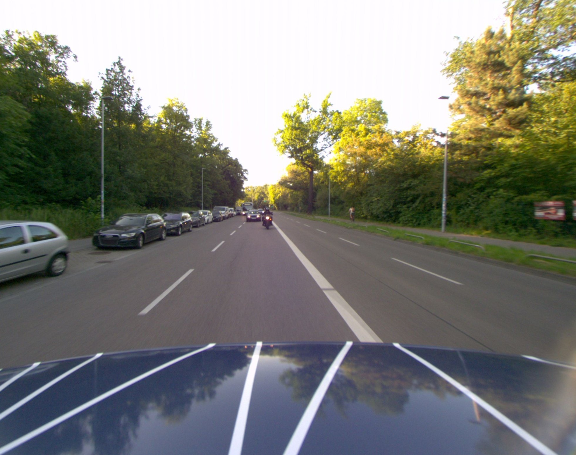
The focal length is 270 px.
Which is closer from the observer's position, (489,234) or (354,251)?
(354,251)

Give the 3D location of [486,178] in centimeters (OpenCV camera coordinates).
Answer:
(1104, -282, 1621)

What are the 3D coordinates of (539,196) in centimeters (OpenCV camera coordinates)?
(1202, -157, 1423)

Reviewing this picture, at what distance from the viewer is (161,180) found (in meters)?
27.9

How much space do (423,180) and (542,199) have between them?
8095mm

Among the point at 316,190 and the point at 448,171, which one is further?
the point at 316,190

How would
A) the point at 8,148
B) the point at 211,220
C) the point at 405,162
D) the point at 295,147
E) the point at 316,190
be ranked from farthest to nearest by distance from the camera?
the point at 316,190, the point at 295,147, the point at 211,220, the point at 405,162, the point at 8,148

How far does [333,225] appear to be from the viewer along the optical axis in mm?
27468

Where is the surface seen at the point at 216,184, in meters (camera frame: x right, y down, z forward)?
(-15.68, -9.32, 56.06)

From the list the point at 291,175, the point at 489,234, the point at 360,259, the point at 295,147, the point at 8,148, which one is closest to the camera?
the point at 360,259

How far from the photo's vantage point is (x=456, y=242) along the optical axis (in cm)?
1287

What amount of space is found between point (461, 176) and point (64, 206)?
79.3 feet

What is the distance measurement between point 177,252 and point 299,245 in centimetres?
521

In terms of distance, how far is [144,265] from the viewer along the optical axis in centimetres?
817

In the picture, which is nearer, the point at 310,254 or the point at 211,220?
the point at 310,254

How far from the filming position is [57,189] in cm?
1286

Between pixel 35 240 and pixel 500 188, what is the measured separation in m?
21.0

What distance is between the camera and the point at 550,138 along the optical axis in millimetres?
21571

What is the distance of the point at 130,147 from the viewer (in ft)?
74.9

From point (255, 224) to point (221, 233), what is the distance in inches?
313

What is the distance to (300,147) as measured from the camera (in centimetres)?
4387

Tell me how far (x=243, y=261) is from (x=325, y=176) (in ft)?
182

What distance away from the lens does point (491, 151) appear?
1719 cm
